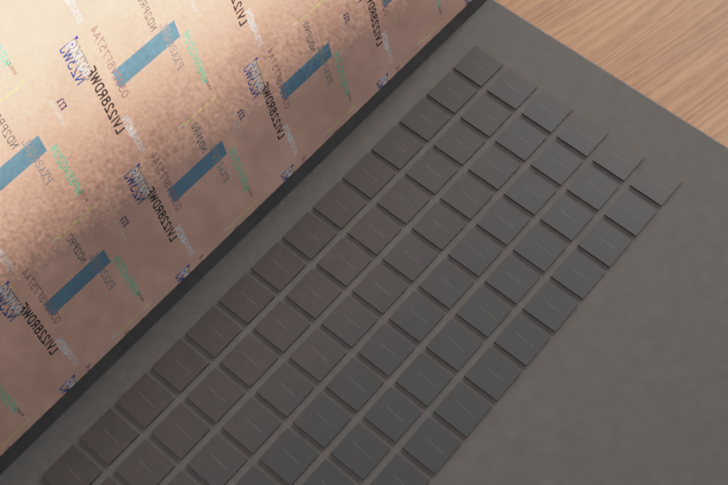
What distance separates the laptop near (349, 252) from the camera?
48.8 cm

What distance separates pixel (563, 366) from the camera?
46.5 cm

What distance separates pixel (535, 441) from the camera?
45.0 cm

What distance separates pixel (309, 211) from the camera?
49.9 cm

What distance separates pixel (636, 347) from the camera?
46.9 cm

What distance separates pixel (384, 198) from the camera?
50.1 cm

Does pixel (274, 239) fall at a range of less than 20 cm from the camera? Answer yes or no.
no

